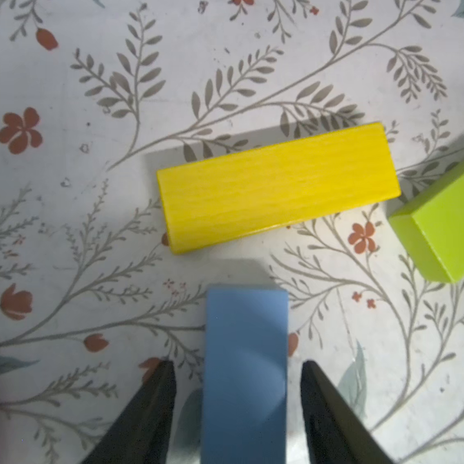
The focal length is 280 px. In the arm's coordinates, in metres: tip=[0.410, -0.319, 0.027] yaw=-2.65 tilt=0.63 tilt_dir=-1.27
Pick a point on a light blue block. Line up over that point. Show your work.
Light blue block: at (245, 377)
Where the gripper would land: (236, 373)
Offset right in the image ≈ 0.002 m
Offset up in the image ≈ 0.000 m
Image right, in the arm's axes = (cos(yaw), sin(yaw)) = (cos(-2.65), sin(-2.65)) = (-0.882, -0.472)
Image up, in the arm's axes = (-sin(yaw), cos(yaw)) = (0.472, -0.882)
Move = offset right · image right + offset up · image up = 0.002 · (-0.882, -0.472) + 0.000 · (0.472, -0.882) = (-0.002, -0.001) m
Goal = tip + move = (0.410, -0.319) + (-0.002, -0.001) = (0.408, -0.320) m
Distance to move = √((-0.002)² + (-0.001)²) = 0.002 m
Lined up to begin with (within 0.02 m)? 0.002 < 0.02, so yes
